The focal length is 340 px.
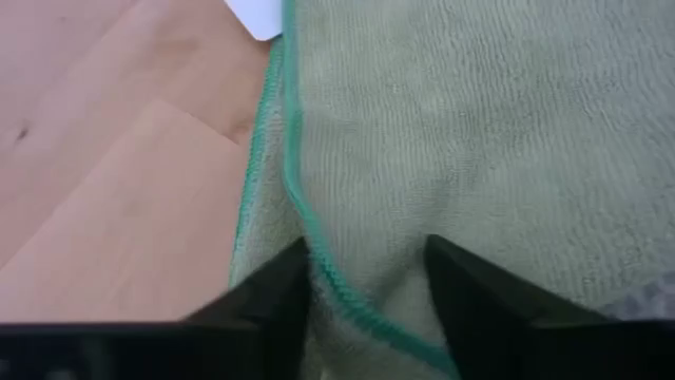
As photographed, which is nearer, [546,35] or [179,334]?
[179,334]

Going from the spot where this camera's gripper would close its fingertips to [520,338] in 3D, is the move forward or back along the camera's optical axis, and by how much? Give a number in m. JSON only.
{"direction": "back", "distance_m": 0.050}

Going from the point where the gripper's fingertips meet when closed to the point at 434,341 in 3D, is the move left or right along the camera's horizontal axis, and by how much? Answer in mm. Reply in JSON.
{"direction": "right", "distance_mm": 21}

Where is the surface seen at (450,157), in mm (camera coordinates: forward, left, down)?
(133, -43, -14)

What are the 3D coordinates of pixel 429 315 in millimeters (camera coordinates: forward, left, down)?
(117, -31, 42)

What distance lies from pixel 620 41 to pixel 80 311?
235 millimetres

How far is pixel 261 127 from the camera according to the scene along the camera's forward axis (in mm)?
142

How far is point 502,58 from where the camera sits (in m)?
0.144

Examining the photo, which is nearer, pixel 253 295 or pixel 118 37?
pixel 253 295

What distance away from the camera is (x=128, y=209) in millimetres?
137

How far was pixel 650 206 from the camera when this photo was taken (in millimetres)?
115

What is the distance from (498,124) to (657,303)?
0.256ft

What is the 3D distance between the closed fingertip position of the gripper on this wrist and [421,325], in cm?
3.2

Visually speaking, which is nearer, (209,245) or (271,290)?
(271,290)

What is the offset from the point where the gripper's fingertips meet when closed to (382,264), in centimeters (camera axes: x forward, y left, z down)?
(1.1, -0.5, 0.6)

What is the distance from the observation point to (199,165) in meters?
0.141

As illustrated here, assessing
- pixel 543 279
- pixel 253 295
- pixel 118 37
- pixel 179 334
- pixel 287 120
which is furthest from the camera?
pixel 118 37

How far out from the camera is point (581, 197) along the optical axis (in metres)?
0.122

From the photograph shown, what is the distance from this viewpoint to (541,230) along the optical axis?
0.396 feet

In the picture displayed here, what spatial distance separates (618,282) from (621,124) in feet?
0.195

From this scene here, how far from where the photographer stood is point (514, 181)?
12.8cm

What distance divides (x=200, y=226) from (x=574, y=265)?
13.6 centimetres

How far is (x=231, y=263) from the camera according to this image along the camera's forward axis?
0.418 ft

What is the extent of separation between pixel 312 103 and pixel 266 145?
27mm

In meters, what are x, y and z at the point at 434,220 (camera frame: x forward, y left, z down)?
(0.126, -0.035, 0.010)

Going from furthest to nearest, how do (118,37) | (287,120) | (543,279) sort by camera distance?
(118,37), (287,120), (543,279)
